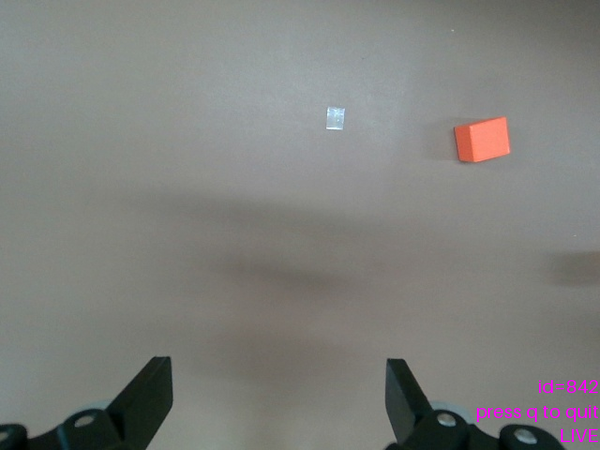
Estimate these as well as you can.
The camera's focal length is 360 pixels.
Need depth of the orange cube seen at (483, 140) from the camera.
Around 48.0 centimeters.

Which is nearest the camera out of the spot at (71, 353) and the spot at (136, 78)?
The spot at (136, 78).

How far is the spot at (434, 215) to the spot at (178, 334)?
Around 44.3 centimeters.

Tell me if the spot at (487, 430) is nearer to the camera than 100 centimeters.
Yes.

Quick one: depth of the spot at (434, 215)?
Around 54.7 centimeters.

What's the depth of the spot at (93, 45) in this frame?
Around 48.5 centimeters.

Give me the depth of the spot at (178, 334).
Around 58.2 centimeters.

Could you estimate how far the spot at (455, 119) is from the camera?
Around 51.6 centimeters.

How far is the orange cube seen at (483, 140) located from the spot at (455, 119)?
Around 5.7 centimeters.

